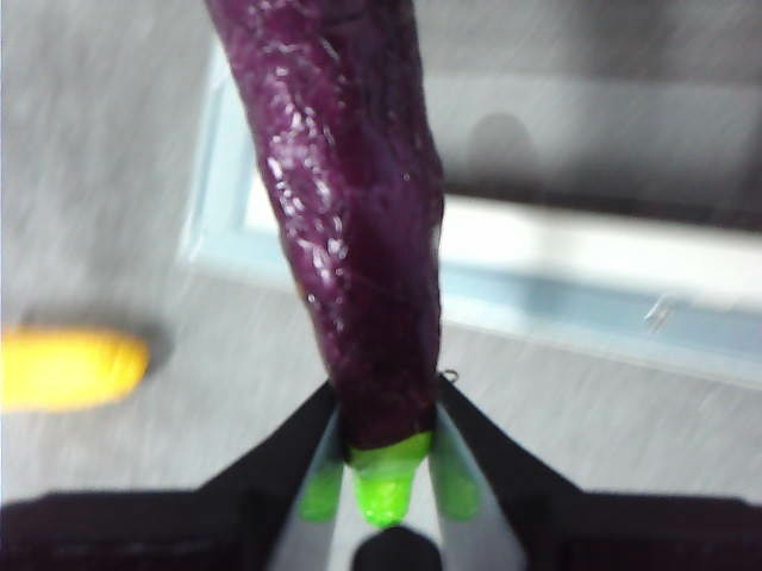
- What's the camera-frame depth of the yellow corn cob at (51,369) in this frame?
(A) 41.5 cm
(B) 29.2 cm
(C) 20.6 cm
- (B) 29.2 cm
